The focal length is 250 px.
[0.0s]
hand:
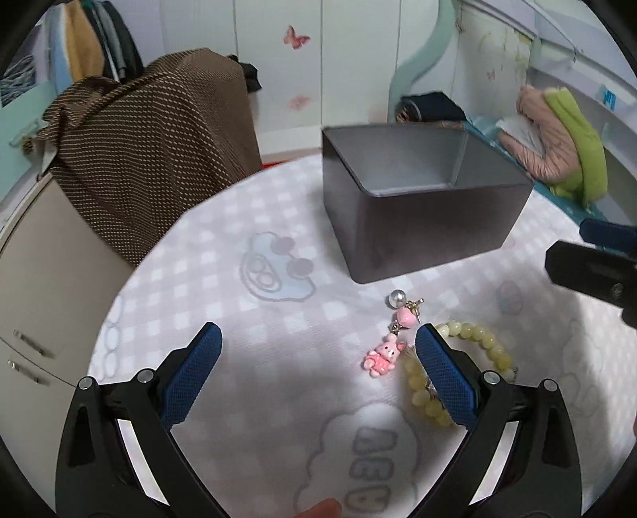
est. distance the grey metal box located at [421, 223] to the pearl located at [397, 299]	4.7 cm
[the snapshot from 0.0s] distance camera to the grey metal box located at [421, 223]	12.2 cm
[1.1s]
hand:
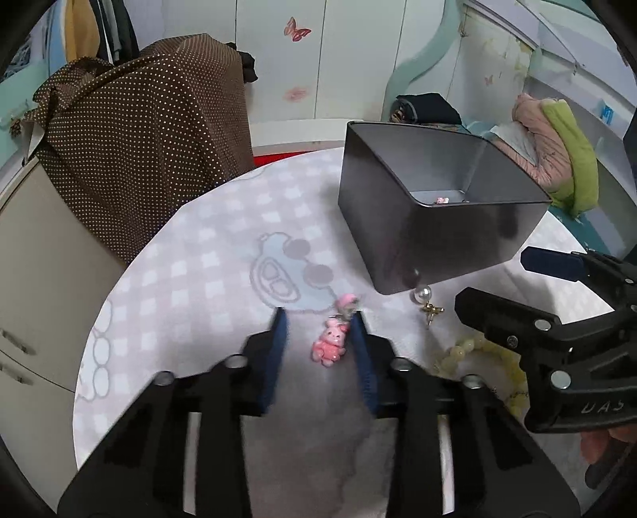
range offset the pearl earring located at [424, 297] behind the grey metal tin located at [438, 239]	3.0 cm
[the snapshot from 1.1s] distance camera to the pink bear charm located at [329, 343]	12.1 cm
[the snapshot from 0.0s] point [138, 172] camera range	43.5 cm
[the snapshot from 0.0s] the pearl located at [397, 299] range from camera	13.8 cm
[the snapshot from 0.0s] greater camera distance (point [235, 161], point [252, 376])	point [235, 161]
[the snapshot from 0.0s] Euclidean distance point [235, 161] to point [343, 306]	62.6 cm
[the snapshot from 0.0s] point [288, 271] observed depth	16.3 cm
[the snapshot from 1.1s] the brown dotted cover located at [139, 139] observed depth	36.0 cm
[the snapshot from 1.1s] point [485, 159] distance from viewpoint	17.7 cm
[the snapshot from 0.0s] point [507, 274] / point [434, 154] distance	12.4 cm
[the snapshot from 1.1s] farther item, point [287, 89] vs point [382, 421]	point [287, 89]
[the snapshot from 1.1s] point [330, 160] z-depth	23.6 cm
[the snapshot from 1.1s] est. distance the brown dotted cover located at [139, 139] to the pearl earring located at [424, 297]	55.4 cm
